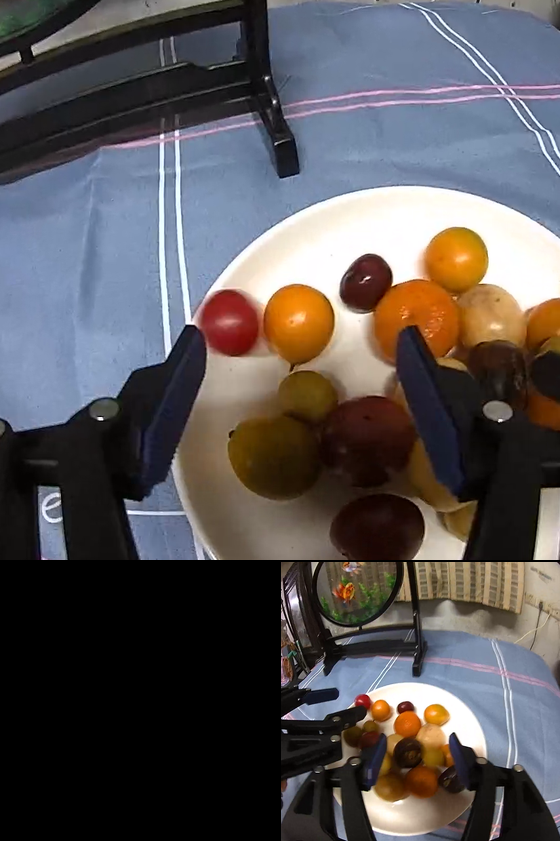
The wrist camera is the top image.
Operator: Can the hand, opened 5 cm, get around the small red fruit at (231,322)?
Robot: yes
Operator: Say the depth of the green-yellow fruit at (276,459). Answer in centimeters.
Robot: 14.5
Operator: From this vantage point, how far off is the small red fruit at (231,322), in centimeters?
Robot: 17.9
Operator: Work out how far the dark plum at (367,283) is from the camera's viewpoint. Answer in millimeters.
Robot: 205
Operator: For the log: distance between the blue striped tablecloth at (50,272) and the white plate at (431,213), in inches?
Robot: 10.0
